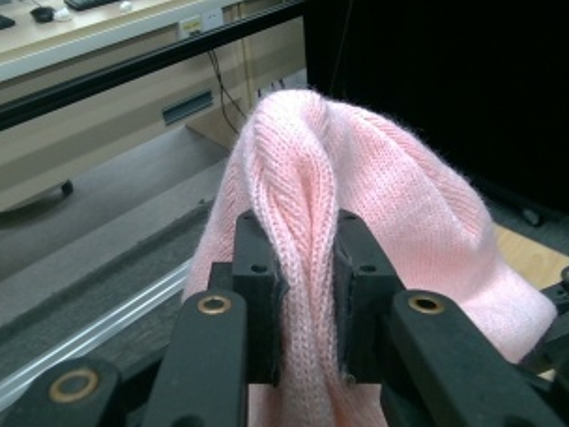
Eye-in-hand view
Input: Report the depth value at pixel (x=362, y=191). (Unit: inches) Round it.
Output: Relative to the camera, pixel (x=362, y=191) sits at a depth of 5 inches.
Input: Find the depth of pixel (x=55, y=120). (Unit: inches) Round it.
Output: The camera is separated from pixel (x=55, y=120) by 45 inches.
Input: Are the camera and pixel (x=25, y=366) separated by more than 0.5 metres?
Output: yes
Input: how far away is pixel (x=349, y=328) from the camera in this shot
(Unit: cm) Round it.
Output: Pixel (x=349, y=328) has a depth from the camera of 8 centimetres.
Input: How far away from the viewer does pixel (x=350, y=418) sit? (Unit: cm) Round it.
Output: Looking through the camera, pixel (x=350, y=418) is about 9 centimetres away.
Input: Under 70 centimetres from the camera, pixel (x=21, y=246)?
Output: no
